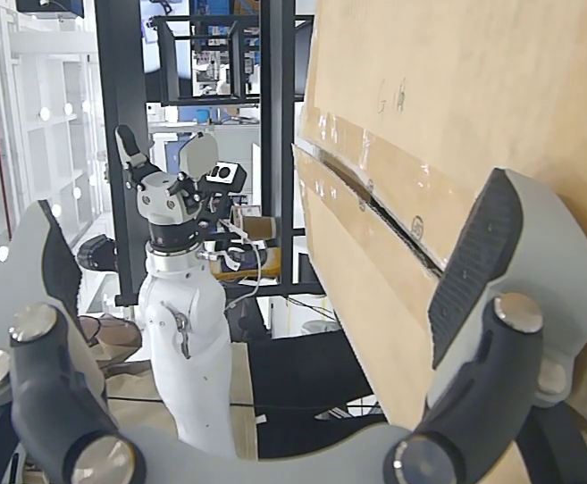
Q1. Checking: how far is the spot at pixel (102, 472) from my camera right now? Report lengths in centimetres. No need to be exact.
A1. That's 6 centimetres.

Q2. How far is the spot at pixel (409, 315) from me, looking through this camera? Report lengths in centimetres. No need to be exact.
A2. That's 18 centimetres.

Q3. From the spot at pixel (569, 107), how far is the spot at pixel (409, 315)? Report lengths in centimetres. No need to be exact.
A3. ~11 centimetres

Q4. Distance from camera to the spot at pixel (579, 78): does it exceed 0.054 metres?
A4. yes

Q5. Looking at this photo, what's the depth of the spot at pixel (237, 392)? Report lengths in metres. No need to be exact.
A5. Estimated at 0.86 metres.

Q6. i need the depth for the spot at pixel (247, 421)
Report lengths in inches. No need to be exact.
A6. Looks like 32 inches.

